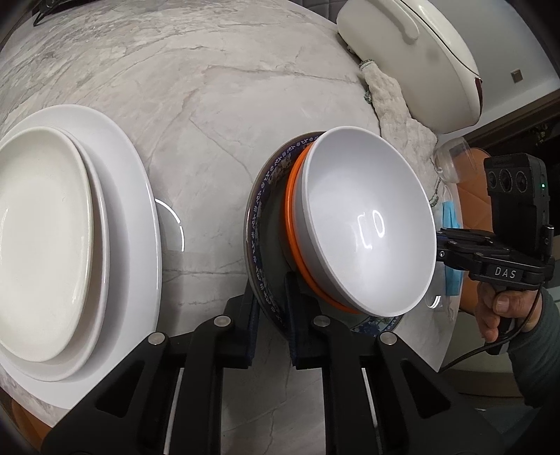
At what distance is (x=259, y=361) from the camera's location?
0.14 metres

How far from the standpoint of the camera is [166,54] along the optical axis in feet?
0.50

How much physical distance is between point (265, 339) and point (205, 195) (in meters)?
0.11

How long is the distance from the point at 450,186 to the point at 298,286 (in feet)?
1.54

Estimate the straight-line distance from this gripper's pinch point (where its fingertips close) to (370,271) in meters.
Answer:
0.07

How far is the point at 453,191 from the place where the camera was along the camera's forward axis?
0.35 m

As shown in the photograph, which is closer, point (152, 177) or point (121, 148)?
point (121, 148)

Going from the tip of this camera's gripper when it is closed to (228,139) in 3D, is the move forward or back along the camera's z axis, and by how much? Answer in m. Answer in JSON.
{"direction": "forward", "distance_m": 0.032}

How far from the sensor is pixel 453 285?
25.2cm

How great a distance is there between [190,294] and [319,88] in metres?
0.26

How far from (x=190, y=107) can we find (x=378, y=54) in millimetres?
311

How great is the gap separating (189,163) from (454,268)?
22.0cm

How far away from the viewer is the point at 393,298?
11.3 cm

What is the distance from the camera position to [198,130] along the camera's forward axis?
6.08 inches

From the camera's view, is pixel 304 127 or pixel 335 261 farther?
pixel 304 127

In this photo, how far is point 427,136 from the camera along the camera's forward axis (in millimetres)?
277

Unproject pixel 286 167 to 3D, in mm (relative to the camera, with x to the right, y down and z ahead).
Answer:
(7, -33, 124)

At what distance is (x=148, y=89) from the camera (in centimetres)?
14.1

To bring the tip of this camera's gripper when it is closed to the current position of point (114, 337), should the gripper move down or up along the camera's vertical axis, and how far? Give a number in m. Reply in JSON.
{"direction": "down", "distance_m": 0.033}

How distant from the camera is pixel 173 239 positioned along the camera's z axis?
0.13 metres

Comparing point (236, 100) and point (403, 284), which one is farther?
point (236, 100)

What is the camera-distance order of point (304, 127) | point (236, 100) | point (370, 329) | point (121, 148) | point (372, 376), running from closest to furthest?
point (372, 376) → point (121, 148) → point (370, 329) → point (236, 100) → point (304, 127)

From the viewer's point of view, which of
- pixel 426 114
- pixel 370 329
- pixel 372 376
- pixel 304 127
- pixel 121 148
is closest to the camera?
pixel 372 376

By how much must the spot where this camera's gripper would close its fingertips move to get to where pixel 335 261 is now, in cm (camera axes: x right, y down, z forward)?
(4.0, -1.1, 0.3)

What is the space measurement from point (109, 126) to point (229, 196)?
0.10 meters

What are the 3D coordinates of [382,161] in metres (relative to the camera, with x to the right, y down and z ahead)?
(0.077, -0.044, 0.134)

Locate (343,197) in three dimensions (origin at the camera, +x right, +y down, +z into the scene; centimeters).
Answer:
(4.7, -1.8, 14.0)
